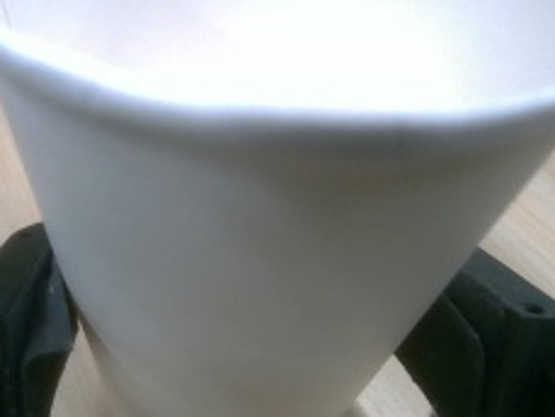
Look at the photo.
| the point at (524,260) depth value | 15 centimeters |
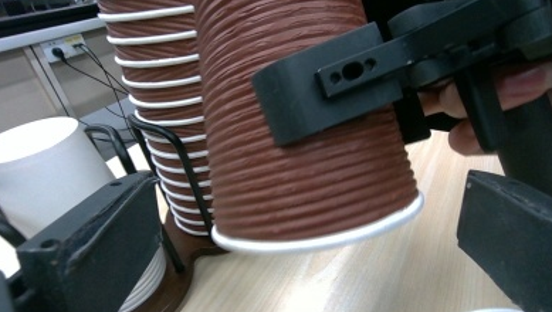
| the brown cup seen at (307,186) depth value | 9 centimeters |
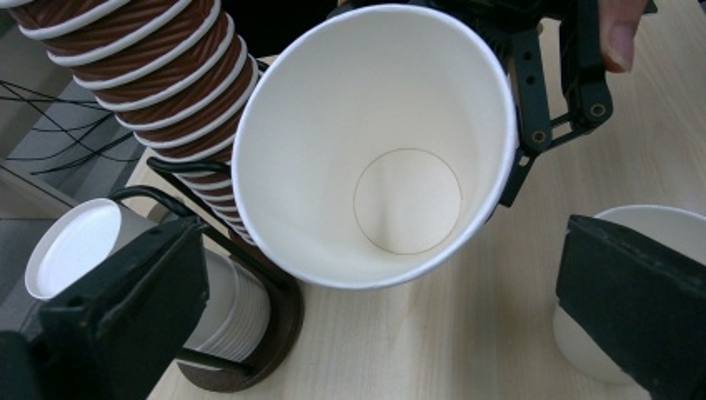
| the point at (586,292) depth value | 8 centimeters |
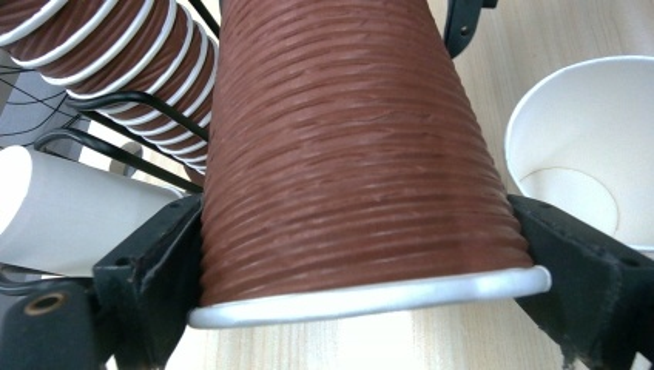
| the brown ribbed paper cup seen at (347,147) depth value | 6 centimeters |
